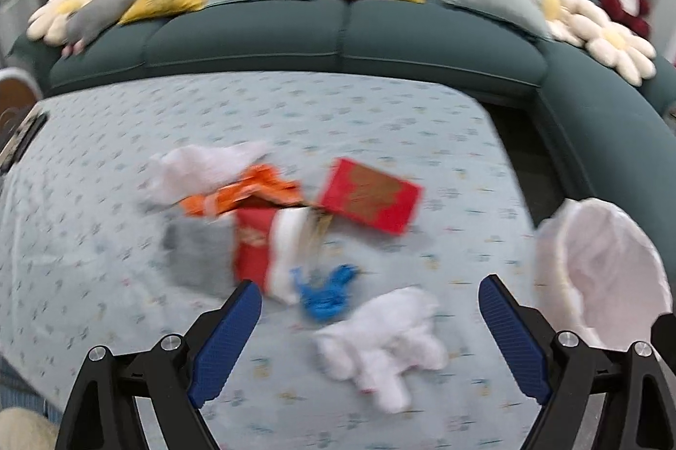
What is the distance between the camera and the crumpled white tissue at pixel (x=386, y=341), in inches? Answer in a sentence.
Along the camera's viewing axis, the crumpled white tissue at pixel (x=386, y=341) is 8.9 inches out.
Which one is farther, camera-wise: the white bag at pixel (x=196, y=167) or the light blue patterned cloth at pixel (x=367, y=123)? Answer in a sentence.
Ranking the white bag at pixel (x=196, y=167) and the light blue patterned cloth at pixel (x=367, y=123) by depth, the farther comes out as the light blue patterned cloth.
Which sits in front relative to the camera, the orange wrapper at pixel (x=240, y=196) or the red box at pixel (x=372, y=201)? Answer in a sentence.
From the camera's viewpoint, the closer of the orange wrapper at pixel (x=240, y=196) and the red box at pixel (x=372, y=201) is the orange wrapper.
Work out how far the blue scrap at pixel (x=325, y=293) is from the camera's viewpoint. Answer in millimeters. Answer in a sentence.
The z-distance from the camera to the blue scrap at pixel (x=325, y=293) is 245 millimeters.
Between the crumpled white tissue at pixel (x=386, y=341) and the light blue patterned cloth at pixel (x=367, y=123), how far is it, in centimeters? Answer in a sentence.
Between the light blue patterned cloth at pixel (x=367, y=123) and the crumpled white tissue at pixel (x=386, y=341), the distance is 28.9 centimeters.
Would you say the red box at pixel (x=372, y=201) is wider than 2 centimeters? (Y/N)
Y
